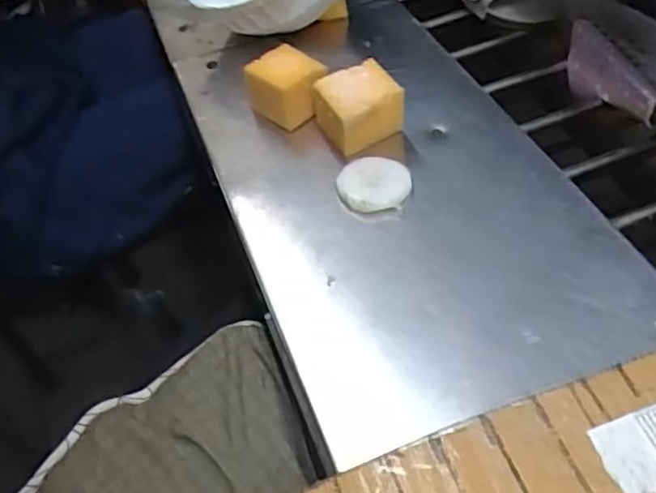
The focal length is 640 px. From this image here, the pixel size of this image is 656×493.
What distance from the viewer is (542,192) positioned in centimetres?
46.2

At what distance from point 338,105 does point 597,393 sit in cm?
27.0

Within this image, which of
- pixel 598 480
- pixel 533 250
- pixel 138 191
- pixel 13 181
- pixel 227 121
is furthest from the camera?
pixel 138 191

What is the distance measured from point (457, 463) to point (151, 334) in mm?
1111

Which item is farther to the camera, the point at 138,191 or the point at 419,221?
the point at 138,191

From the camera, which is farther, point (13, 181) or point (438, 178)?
point (13, 181)

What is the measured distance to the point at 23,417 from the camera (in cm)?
107.7

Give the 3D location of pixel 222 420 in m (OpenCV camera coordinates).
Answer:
(-0.081, 0.133, 0.490)

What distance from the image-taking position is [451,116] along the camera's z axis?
0.534 m

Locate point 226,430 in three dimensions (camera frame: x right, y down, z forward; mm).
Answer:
(-77, 140, 486)

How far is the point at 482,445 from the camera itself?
344mm

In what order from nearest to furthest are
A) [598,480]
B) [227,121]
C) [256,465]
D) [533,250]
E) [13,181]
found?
1. [598,480]
2. [533,250]
3. [256,465]
4. [227,121]
5. [13,181]

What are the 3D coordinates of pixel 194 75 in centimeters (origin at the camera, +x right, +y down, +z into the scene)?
(-12.7, -16.4, 61.0)

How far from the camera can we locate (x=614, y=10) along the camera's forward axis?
626mm

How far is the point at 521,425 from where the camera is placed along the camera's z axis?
13.75 inches

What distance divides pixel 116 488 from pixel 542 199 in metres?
0.375

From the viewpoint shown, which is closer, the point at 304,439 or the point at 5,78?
the point at 304,439

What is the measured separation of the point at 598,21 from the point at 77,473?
0.603 meters

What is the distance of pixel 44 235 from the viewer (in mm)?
641

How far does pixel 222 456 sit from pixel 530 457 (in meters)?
0.237

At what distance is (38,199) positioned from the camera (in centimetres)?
64.1

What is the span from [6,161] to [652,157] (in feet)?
2.679

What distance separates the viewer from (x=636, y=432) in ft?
1.116
